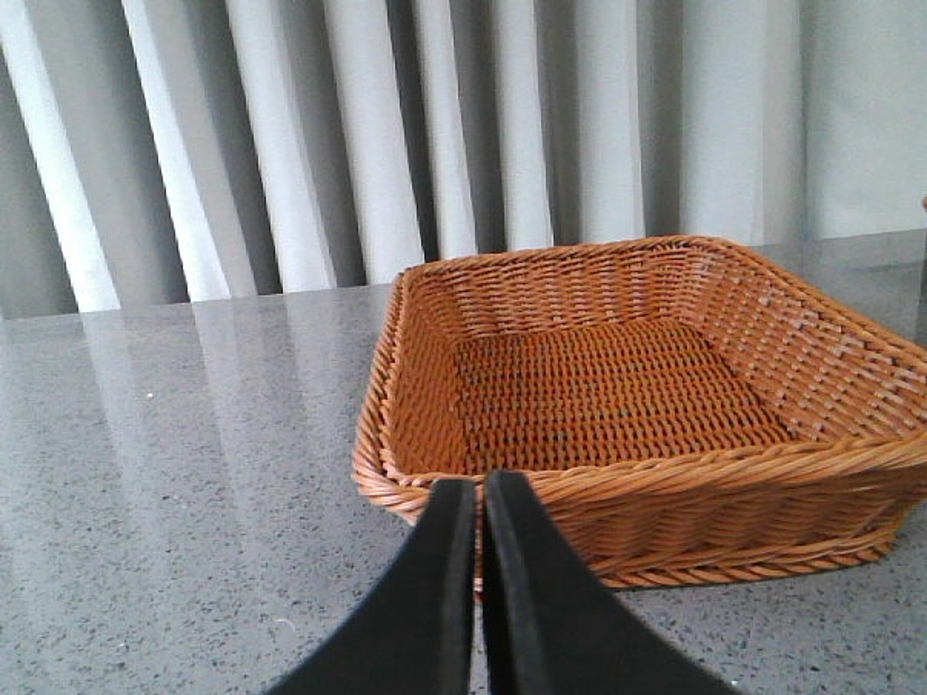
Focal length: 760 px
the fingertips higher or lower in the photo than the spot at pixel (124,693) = higher
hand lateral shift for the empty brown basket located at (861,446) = right 12.5 cm
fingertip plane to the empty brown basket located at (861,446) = 12.6 cm
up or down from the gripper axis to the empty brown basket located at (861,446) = down
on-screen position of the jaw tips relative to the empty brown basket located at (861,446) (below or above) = below
